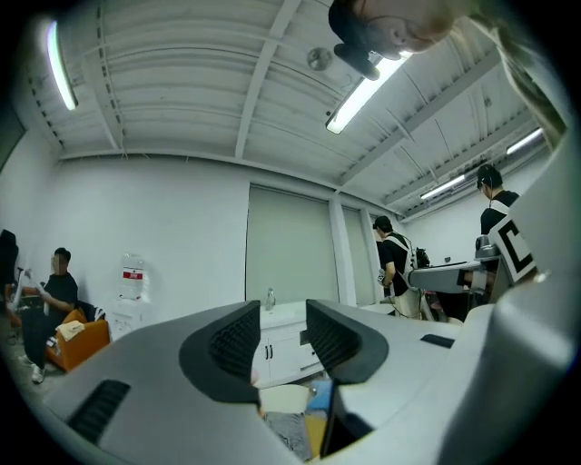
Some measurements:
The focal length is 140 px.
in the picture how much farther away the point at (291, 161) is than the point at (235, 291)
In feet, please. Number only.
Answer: 2
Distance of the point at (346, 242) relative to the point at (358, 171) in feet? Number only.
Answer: 4
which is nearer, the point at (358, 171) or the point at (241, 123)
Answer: point at (241, 123)
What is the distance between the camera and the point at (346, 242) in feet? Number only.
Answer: 8
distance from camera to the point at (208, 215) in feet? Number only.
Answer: 5
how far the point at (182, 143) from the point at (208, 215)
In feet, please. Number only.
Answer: 4
